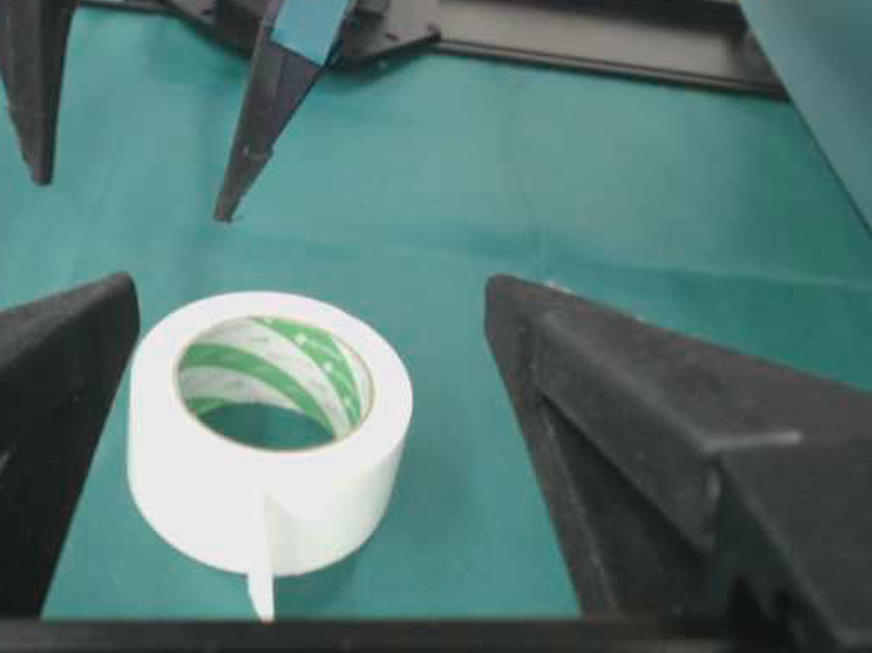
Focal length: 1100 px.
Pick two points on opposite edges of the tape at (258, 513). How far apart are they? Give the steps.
Real size: about 12.1 cm
Opposite edges: (171, 543), (353, 317)
Apparent size = sqrt((353 - 171)^2 + (543 - 317)^2) = 290 px
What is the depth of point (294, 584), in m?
0.42
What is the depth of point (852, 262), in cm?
66.6
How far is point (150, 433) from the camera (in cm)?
40.5
